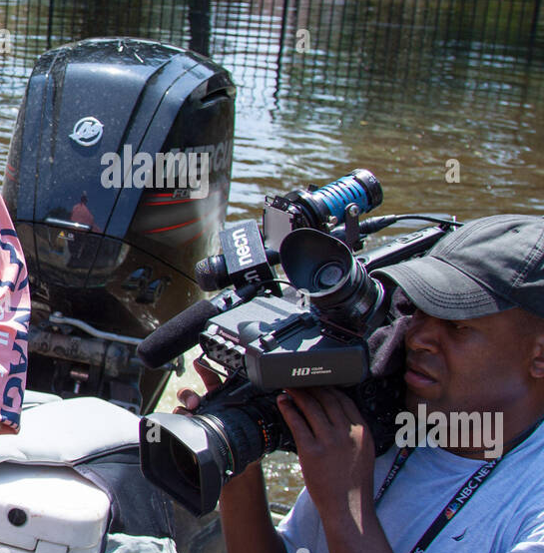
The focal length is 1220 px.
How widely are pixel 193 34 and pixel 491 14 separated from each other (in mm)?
8617

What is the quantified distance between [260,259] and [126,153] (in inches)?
79.2

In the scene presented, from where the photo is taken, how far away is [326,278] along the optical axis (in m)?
1.96

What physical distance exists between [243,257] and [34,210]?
6.37 feet

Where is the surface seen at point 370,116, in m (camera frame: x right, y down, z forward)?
(0.94, -1.53, 11.76)

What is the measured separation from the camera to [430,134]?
1118 cm

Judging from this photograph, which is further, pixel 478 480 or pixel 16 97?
pixel 16 97

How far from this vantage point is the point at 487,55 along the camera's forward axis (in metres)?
16.1

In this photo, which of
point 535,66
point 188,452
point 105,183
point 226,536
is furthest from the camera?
point 535,66

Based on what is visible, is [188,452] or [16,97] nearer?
[188,452]

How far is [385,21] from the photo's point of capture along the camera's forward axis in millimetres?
19076

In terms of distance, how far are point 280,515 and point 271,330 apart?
103 inches

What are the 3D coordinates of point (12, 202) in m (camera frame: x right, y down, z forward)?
(-0.85, -0.24, 3.96)

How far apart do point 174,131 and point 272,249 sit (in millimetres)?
2032

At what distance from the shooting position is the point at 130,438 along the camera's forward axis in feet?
9.32

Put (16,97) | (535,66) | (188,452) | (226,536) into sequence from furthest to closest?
(535,66) > (16,97) > (226,536) > (188,452)

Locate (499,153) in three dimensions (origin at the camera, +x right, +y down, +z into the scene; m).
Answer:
(1.95, -1.07, 10.77)

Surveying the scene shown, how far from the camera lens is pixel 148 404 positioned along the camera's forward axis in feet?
13.3

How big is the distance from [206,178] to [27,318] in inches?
96.4

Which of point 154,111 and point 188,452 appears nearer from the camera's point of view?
point 188,452

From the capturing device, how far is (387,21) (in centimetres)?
1902

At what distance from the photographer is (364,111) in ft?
39.2

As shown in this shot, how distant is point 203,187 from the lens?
4.33 metres
